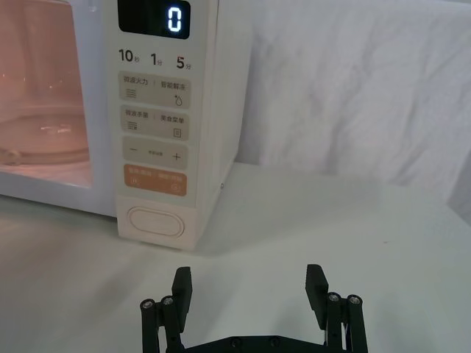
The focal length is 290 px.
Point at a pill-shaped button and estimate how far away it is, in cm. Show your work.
Location: (155, 221)
Endpoints: (128, 216), (183, 228)
Size in the image = sqrt((183 - 128)**2 + (228 - 216)**2) = 56 px
True size ~ 5.6 cm
Depth = focal length * true size / size in the image = 290 * 5.6 / 56 = 29.0 cm
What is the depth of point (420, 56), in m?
0.503
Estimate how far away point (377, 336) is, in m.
0.246
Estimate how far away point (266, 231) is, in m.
0.358
